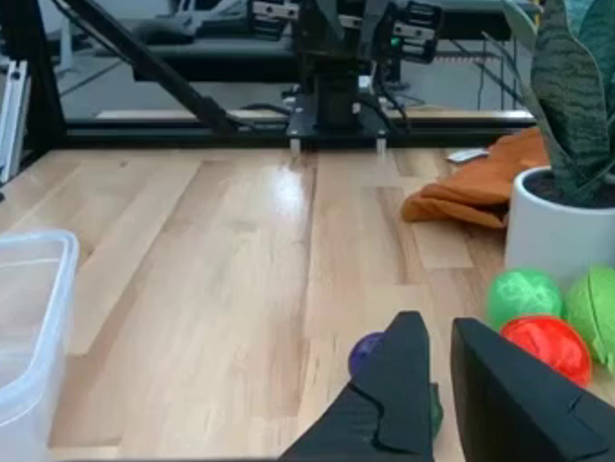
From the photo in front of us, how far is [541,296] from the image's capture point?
354 mm

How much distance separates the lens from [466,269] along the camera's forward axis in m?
0.47

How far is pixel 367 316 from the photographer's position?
41.9 centimetres

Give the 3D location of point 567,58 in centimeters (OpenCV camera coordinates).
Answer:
(16.0, -10.6, 34.5)

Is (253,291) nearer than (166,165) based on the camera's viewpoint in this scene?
Yes

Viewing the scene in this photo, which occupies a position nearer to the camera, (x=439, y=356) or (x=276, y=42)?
(x=439, y=356)

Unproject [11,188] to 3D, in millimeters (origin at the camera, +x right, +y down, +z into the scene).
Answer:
(-315, -45, 664)

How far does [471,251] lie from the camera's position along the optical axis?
50.0cm

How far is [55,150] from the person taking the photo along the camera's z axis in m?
0.78

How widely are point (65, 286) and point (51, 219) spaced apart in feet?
0.88

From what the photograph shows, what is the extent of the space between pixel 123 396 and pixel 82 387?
0.03 meters

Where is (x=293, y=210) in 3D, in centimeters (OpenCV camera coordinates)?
(-1.3, -2.0, 59.2)

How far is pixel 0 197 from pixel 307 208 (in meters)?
0.32

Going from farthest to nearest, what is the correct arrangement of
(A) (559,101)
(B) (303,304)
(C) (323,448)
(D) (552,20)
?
(B) (303,304)
(A) (559,101)
(D) (552,20)
(C) (323,448)

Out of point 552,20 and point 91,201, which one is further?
point 91,201

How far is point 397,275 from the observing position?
18.51 inches

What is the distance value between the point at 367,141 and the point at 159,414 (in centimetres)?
49.3

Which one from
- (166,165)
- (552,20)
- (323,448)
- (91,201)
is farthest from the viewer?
(166,165)

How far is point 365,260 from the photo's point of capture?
1.610ft

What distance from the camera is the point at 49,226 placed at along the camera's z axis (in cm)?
57.4

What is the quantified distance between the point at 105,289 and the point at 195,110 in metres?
0.35

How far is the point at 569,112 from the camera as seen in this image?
0.37 meters

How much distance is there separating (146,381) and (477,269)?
26.7 cm
